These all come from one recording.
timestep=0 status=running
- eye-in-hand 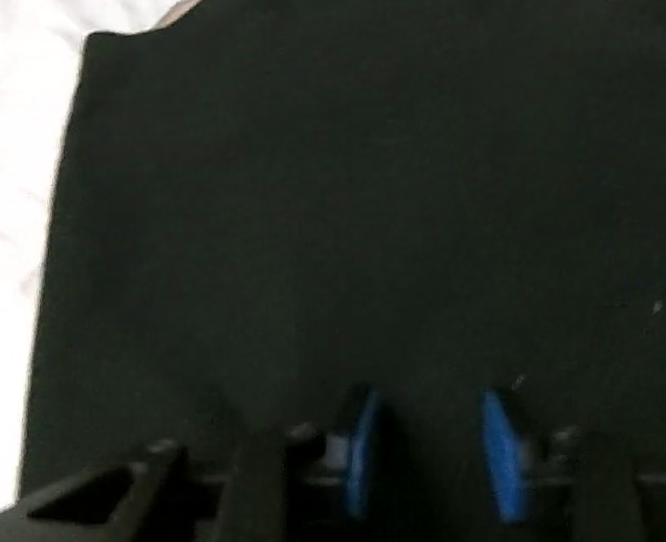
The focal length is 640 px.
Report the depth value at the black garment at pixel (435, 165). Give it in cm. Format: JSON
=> {"estimate_cm": 18.3}
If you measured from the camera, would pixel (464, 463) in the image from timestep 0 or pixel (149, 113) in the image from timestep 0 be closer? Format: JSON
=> {"estimate": "pixel (464, 463) in the image from timestep 0"}
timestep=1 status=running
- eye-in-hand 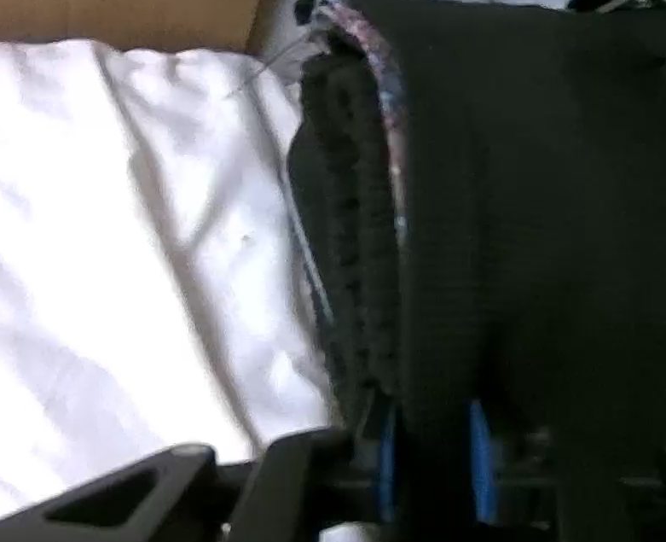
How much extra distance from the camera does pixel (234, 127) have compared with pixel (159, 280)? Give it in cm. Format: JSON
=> {"estimate_cm": 5.6}
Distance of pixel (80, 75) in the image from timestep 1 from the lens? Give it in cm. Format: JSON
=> {"estimate_cm": 28.0}
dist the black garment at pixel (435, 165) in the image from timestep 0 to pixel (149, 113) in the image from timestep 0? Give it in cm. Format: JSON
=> {"estimate_cm": 10.2}
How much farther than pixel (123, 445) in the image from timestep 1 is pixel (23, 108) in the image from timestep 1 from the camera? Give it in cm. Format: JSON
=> {"estimate_cm": 6.4}
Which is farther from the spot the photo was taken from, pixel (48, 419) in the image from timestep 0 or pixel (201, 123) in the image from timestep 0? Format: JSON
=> {"estimate": "pixel (201, 123) in the image from timestep 0"}
